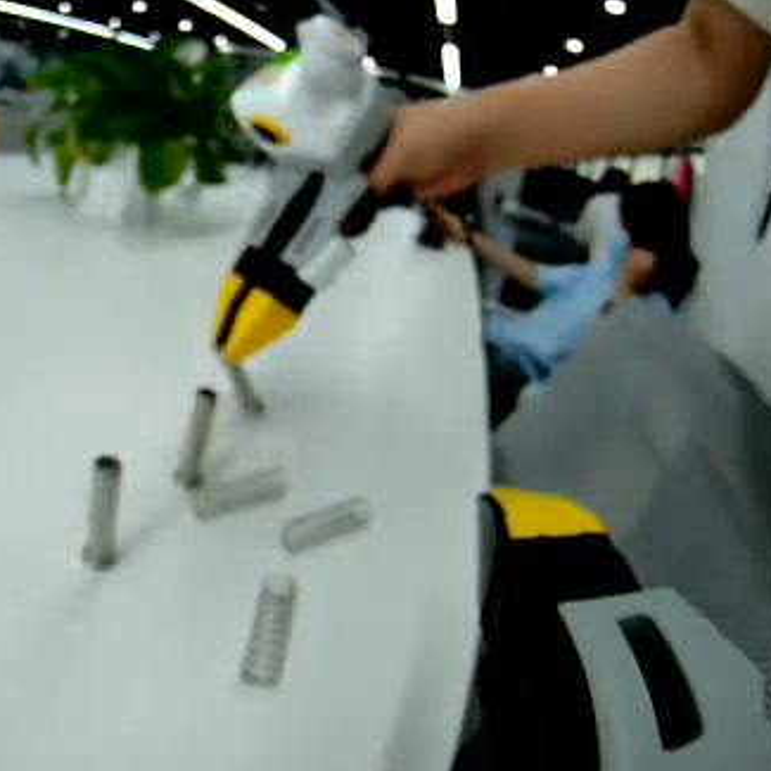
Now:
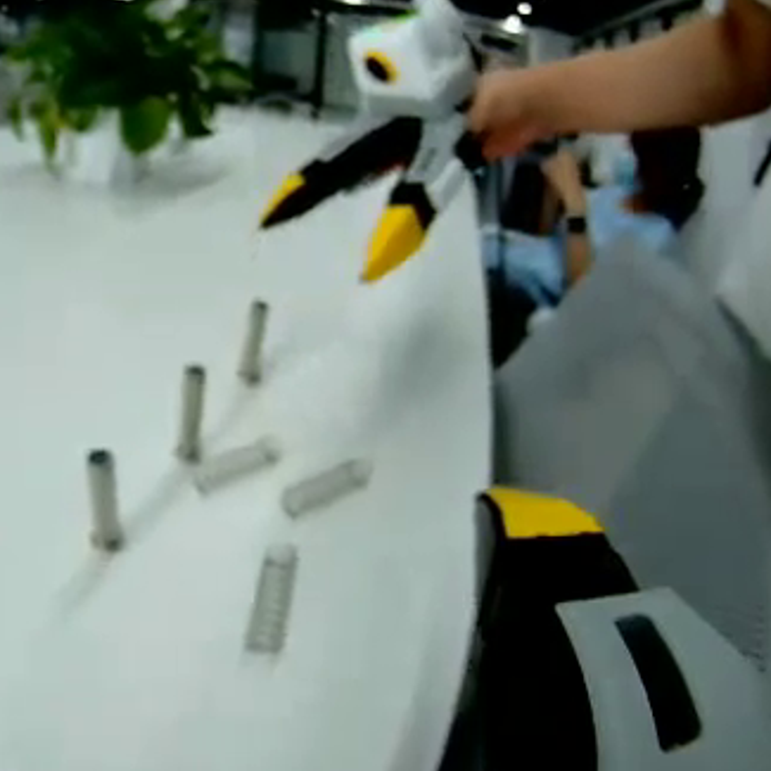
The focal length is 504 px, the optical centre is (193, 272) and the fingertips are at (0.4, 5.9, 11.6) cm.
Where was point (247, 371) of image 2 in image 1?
[253, 404]
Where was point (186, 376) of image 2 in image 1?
[197, 397]
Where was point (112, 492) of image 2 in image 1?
[115, 504]
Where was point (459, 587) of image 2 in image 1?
[460, 621]
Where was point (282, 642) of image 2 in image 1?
[279, 673]
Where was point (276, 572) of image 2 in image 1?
[274, 604]
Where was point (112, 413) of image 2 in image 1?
[109, 430]
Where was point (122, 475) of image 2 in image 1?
[125, 488]
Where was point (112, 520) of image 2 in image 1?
[110, 535]
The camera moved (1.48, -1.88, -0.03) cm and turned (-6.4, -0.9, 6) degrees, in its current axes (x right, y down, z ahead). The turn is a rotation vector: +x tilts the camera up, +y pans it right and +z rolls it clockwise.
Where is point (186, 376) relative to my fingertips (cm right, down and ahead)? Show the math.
In image 1: (197, 397)
Lens distortion: small
Without the rotation = (197, 397) rotated by (6.4, 0.9, -6) degrees = (215, 337)
Parallax in y = 337 − 376 = -39 px
Pixels from centre = 337 − 272 = 65 px
Depth = (focal length × move down − pixels from centre × move ahead) / parallax = (504 × (-1.88) − 65 × (-0.03)) / (-39) = (-947.52 − (-1.95)) / (-39) = -945.57 / (-39) = 24.2 cm
Right of the camera = (x − centre x) × depth / focal length = (186 − 193) × 24.2 / 504 = -0.3 cm
Down from the camera = (y − centre y) × depth / focal length = (376 − 272) × 24.2 / 504 = 5.0 cm
From the fingertips = (right, down, depth) − fingertips = (-0.3, 5.0, 24.2) − (0.4, 5.9, 11.6) = (-0.7, -0.9, 12.6) cm
Between the fingers? no
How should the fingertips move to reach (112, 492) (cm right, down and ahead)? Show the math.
In image 1: (115, 504)
Lens distortion: large, but it has little effect on this depth
Without the rotation = (115, 504) rotated by (6.4, 0.9, -6) degrees = (147, 445)
Parallax in y = 445 − 492 = -47 px
Pixels from centre = 445 − 272 = 173 px
Depth = (focal length × move down − pixels from centre × move ahead) / parallax = (504 × (-1.88) − 173 × (-0.03)) / (-47) = (-947.52 − (-5.19)) / (-47) = -942.33 / (-47) = 20.0 cm
Right of the camera ≈ -3.5 cm
Down from the camera ≈ 9.5 cm
From the fingertips = (right, down, depth) − fingertips = (-3.5, 9.5, 20.0) − (0.4, 5.9, 11.6) = (-3.9, 3.6, 8.4) cm
Between the fingers? no
